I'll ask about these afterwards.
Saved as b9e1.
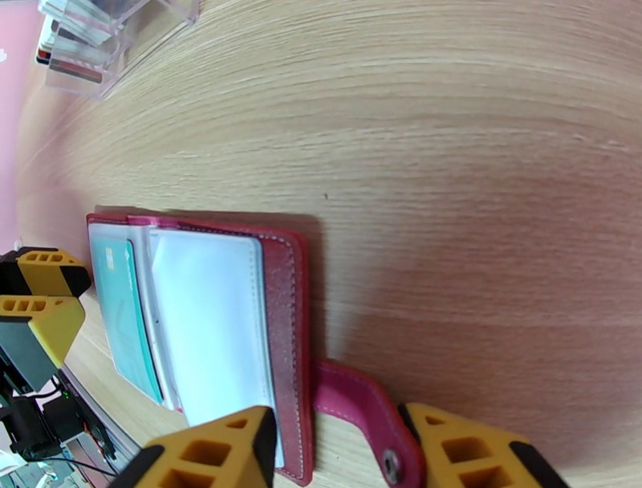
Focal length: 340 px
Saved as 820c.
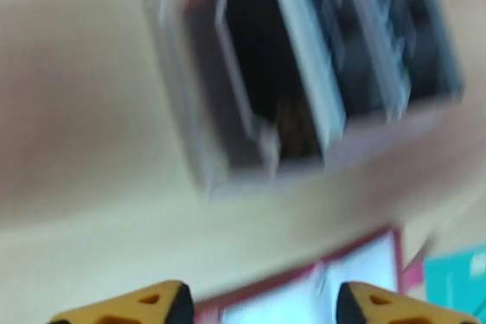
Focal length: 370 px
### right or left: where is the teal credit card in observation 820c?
Right

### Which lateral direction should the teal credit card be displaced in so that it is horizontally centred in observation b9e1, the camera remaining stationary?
Right

